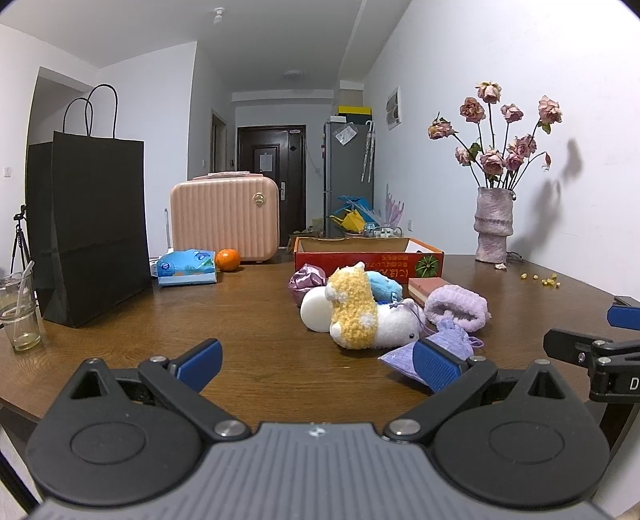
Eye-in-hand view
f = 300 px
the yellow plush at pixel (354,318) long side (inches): 4
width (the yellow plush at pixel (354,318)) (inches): 2
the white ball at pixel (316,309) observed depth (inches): 16
